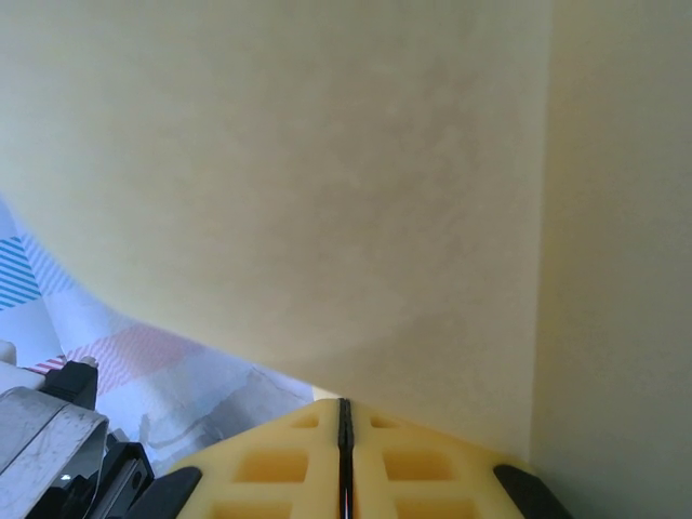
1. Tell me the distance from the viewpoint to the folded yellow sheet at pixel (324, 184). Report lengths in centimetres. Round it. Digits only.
9
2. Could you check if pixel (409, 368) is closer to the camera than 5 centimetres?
No.
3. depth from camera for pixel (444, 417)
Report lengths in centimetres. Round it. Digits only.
8
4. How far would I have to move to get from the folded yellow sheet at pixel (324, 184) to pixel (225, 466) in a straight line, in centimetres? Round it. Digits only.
5
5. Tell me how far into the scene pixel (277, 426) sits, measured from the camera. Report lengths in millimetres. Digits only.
76
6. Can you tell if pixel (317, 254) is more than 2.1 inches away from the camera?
Yes.
